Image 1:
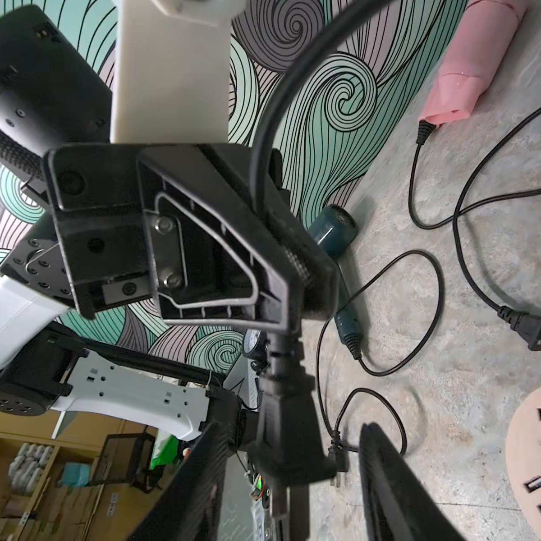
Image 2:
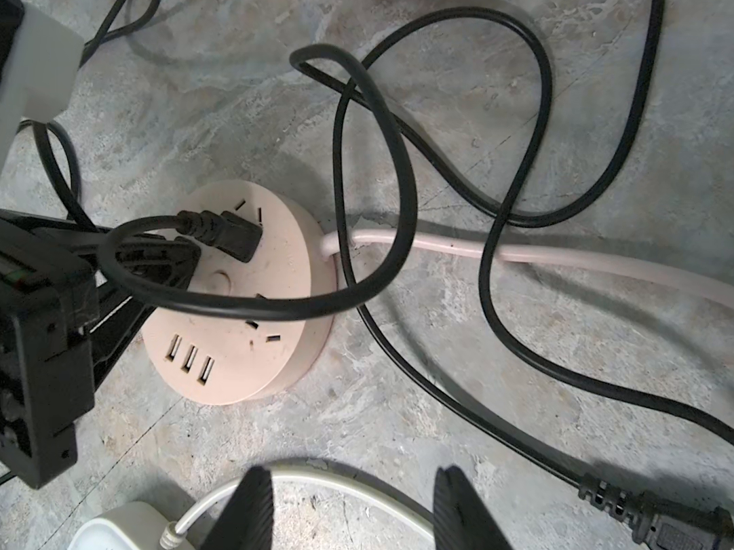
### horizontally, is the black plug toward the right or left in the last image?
left

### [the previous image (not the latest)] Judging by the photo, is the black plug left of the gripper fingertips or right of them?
right

